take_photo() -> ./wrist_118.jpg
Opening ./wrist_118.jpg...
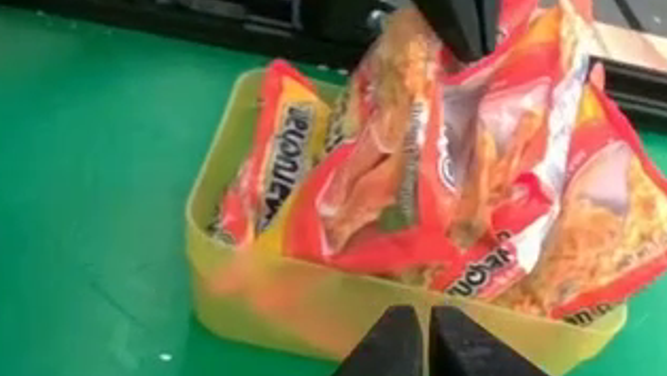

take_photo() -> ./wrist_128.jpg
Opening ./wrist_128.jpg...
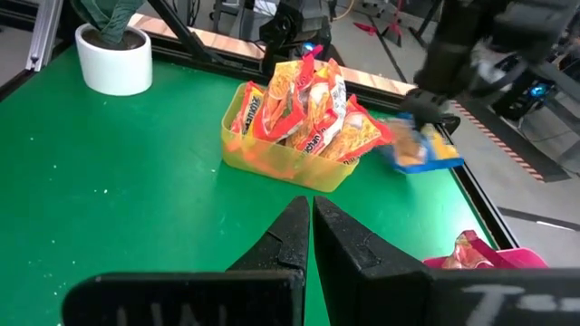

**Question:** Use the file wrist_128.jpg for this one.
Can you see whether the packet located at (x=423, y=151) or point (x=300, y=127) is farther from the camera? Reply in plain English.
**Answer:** The packet located at (x=423, y=151).

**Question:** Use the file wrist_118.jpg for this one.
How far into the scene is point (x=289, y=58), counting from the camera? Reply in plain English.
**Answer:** The camera is 0.480 meters from point (x=289, y=58).

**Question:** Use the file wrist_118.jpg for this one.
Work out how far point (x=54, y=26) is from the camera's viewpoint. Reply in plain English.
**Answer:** The depth is 0.450 meters.

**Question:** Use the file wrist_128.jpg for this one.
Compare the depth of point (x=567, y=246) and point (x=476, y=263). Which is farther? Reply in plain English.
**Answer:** Point (x=567, y=246), it's more distant.

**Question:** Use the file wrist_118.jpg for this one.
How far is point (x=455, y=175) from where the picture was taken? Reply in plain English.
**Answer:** Estimated at 0.249 meters.

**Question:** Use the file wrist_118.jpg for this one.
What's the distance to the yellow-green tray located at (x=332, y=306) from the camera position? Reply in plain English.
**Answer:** It's roughly 0.277 meters from the lens.

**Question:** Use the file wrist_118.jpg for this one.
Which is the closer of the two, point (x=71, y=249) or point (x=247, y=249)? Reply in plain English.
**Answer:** Looks like point (x=247, y=249).

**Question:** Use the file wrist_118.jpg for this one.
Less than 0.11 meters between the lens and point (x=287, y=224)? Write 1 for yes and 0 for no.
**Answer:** 0

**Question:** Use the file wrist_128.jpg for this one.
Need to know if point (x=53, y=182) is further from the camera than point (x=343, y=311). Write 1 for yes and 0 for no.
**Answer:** 1

